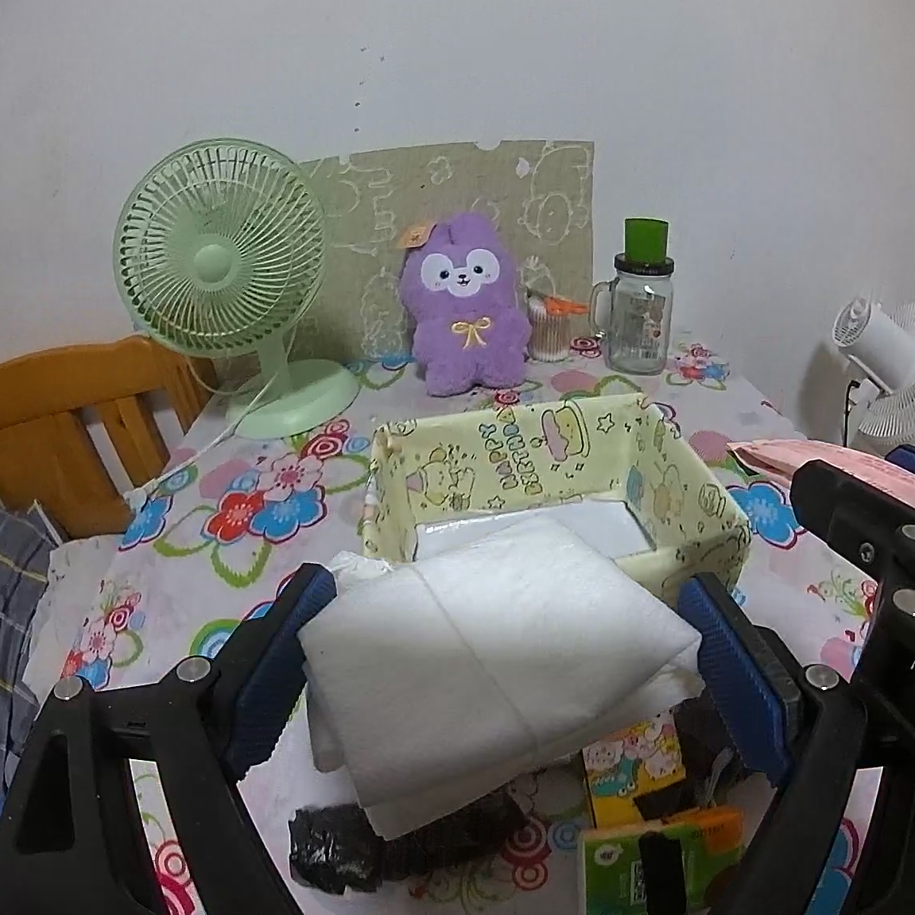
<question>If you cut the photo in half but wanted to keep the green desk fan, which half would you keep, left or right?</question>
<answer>left</answer>
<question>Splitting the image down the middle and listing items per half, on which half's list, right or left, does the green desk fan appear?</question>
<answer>left</answer>
